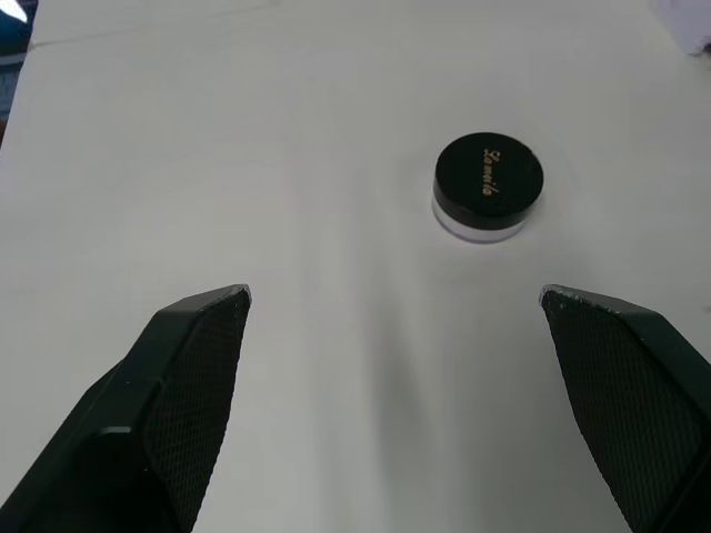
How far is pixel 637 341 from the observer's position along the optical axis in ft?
0.224

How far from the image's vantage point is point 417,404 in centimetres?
19.5

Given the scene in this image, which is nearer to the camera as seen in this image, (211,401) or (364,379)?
(211,401)

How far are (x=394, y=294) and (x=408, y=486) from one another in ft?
0.284

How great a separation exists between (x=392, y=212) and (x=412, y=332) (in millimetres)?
69

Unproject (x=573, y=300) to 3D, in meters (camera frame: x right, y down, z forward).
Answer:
(0.044, 0.007, 0.088)

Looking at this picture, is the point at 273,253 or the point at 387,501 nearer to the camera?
the point at 387,501

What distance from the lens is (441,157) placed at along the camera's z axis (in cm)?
22.6

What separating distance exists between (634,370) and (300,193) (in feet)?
0.687

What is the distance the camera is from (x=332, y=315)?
0.218 metres

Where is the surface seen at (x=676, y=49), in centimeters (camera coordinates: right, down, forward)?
(20.6, -13.8, 27.6)

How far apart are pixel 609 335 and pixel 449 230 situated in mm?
158

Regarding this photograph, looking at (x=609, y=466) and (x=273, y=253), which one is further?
(x=273, y=253)

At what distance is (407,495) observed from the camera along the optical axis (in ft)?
0.585

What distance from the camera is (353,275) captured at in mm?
226

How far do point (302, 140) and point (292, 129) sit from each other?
1.3 cm

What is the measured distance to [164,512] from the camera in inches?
2.41

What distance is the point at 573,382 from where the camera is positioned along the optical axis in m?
0.087

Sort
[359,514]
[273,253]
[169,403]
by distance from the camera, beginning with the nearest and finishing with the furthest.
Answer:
[169,403] → [359,514] → [273,253]

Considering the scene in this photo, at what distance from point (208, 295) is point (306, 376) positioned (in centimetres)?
12.2

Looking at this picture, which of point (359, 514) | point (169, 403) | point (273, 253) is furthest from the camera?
point (273, 253)

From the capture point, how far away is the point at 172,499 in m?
0.061

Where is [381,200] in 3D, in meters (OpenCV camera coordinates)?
(0.015, -0.036, 0.246)
